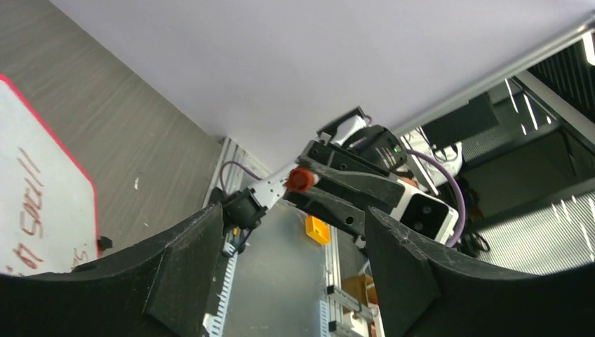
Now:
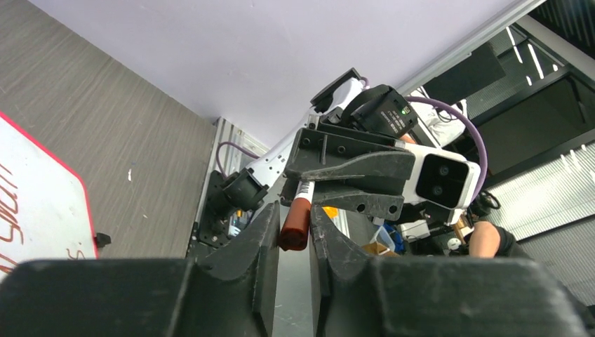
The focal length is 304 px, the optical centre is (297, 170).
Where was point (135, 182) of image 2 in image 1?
[140, 191]
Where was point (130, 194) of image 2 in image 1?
[134, 202]
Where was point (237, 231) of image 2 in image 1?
[231, 248]
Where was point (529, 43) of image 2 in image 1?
[525, 95]
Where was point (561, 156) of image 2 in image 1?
[551, 206]
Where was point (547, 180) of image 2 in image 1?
[537, 228]
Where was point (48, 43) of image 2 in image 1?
[77, 53]
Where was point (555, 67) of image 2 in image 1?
[549, 120]
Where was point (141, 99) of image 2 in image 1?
[155, 112]
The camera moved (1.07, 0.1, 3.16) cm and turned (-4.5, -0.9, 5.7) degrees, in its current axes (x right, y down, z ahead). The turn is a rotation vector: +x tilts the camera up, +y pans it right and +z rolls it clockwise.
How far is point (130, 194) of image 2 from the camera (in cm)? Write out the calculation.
Match in image 1: (134, 202)
Lens distortion: small
Without the rotation = (134, 202) rotated by (4.5, 0.9, -5.7) degrees = (144, 193)
Disparity in x = 144 - 130 = 14 px
Pixels from centre = 144 - 297 = -153 px
Depth = (focal length · move right - pixels from centre · move ahead) / disparity = (304 · 1.07 - (-153) · 3.16) / 14 = (325.28 - (-483.48)) / 14 = 808.76 / 14 = 57.8 cm
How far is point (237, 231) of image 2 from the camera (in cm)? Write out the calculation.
Match in image 1: (231, 248)
Lens distortion: small
Without the rotation = (231, 248) rotated by (4.5, 0.9, -5.7) degrees = (244, 229)
Disparity in x = 244 - 237 = 7 px, too small to triangulate
Estimated depth ≈ 71.5 cm
